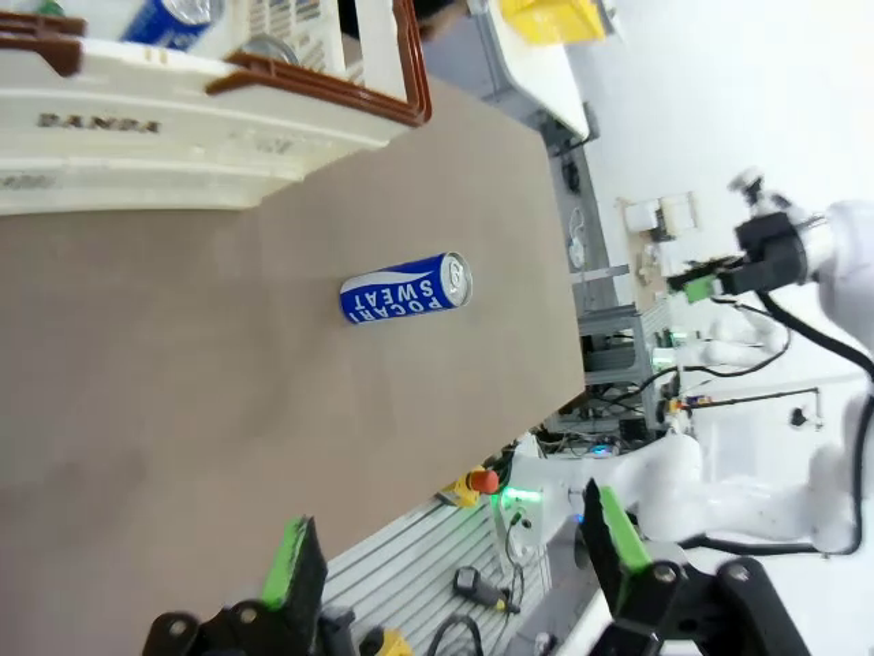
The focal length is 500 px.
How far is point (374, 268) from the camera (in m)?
0.550
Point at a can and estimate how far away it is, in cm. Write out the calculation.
Location: (406, 289)
Edges: (399, 264), (411, 315)
Apparent span = √((411 − 399)² + (315 − 264)²) = 52 px
Actual span ≈ 4.8 cm
Distance = focal length × actual span ÷ apparent span = 500 × 4.8 ÷ 52 = 46.2 cm
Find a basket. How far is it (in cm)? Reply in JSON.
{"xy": [205, 130], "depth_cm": 24.0}
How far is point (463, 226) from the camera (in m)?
0.720
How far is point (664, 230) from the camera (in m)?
2.518
